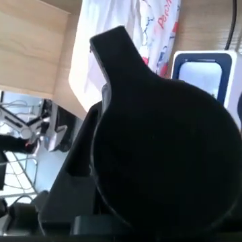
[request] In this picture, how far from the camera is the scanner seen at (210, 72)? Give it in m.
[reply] 0.27 m
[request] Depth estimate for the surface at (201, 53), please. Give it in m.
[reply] 0.28 m
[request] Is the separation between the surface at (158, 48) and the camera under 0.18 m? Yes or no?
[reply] no
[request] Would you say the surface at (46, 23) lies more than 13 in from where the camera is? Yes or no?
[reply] yes
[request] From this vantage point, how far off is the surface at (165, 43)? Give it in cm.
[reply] 36 cm
